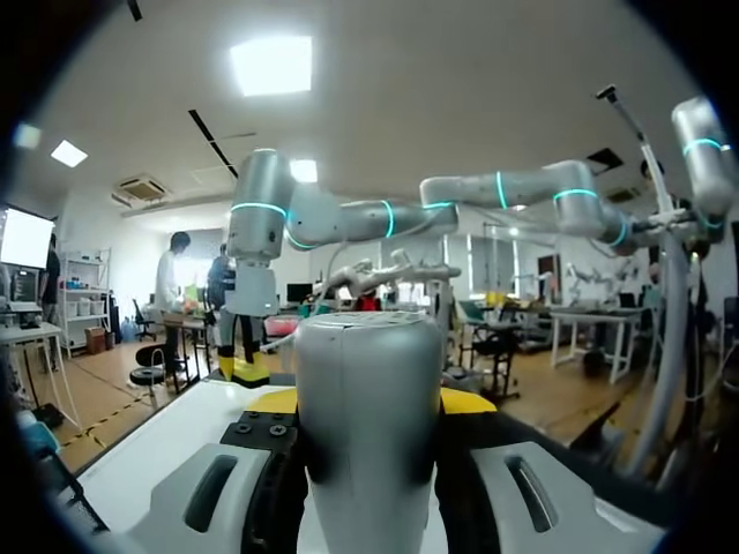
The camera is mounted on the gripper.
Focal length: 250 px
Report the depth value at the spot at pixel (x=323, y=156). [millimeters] 2674 millimeters
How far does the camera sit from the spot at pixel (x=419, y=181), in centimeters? 337.9 centimeters
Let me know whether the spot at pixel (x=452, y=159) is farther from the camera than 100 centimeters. Yes
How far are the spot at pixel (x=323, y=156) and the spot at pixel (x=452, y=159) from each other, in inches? 63.0 inches
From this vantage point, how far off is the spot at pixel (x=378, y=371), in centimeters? 6.7 centimeters
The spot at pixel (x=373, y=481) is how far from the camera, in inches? 2.6 inches
